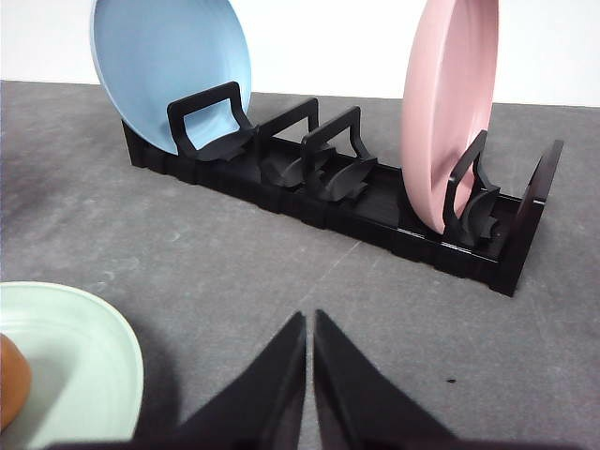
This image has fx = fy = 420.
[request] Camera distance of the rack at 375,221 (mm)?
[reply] About 346mm.
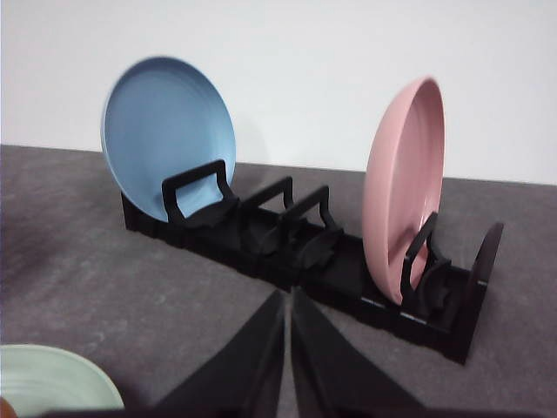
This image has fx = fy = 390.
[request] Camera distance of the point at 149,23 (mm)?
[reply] About 682mm.
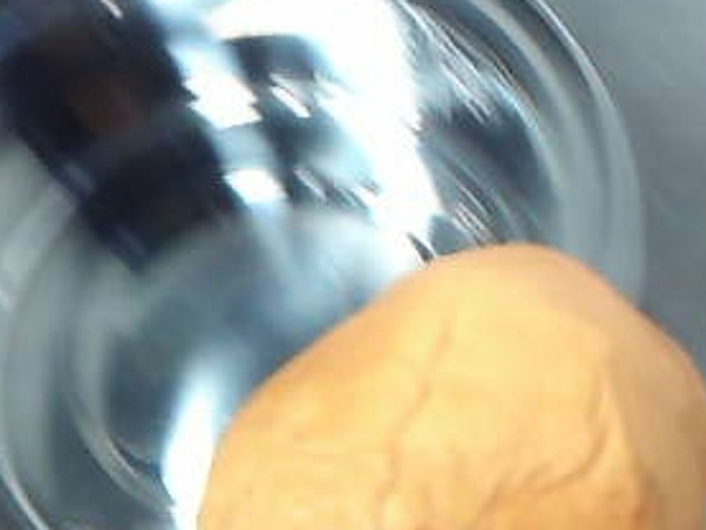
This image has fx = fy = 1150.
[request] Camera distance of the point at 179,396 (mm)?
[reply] About 414mm.
